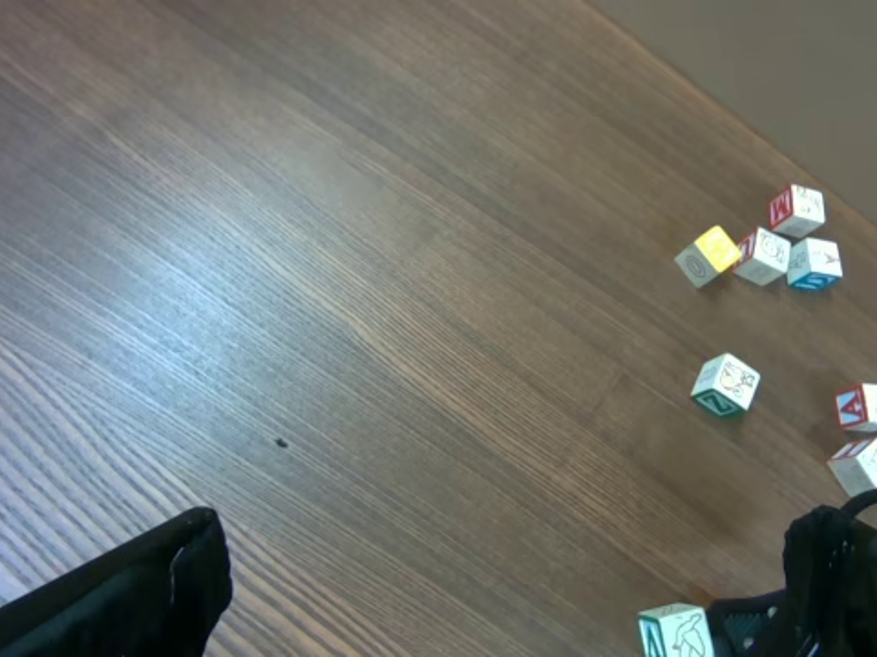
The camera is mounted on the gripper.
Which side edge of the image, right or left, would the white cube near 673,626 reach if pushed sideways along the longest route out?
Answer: Left.
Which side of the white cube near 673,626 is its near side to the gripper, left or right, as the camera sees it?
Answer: Left.
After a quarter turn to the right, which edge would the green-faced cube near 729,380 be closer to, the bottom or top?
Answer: Bottom.
